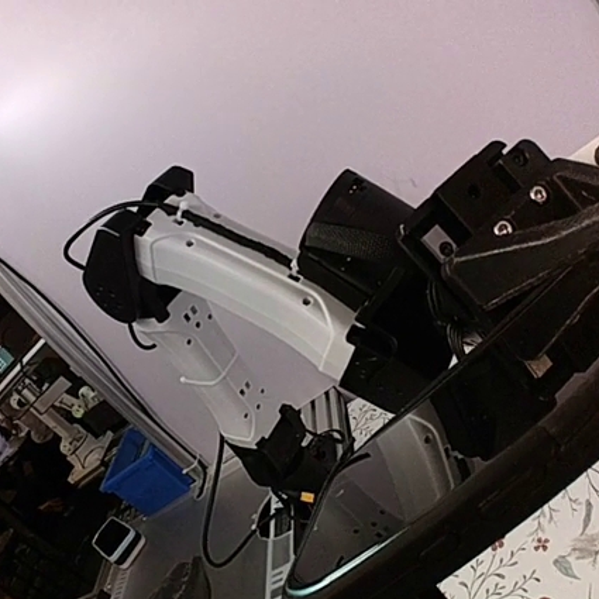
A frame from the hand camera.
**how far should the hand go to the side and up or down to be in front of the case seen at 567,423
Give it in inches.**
1.4 inches to the right / 2.1 inches up

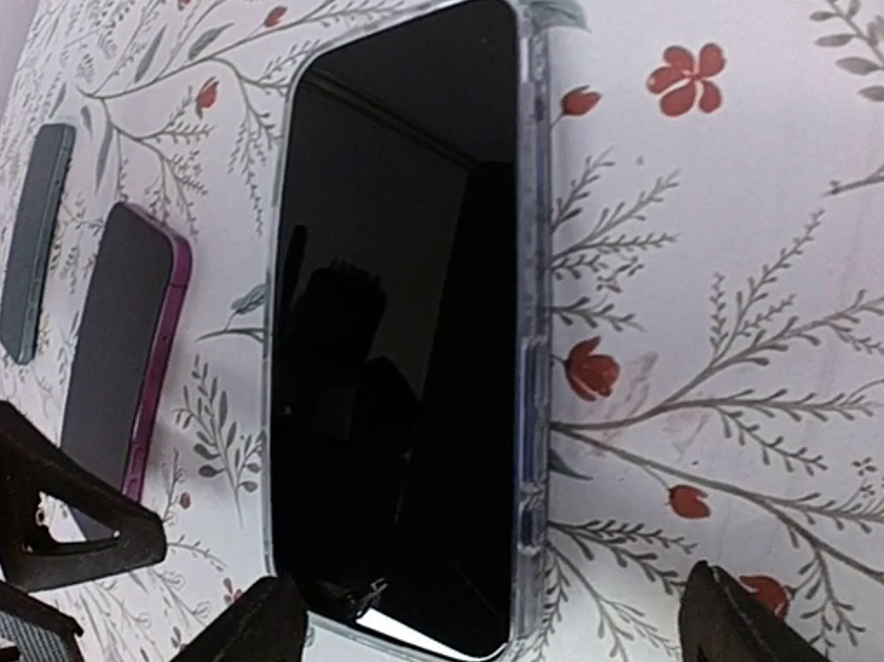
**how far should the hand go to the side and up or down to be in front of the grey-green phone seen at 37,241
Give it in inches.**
10.1 inches to the left / 0.2 inches up

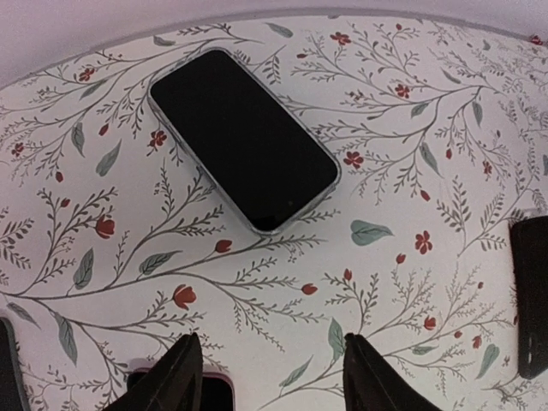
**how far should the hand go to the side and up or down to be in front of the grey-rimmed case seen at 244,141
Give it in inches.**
0.7 inches to the left / 1.6 inches up

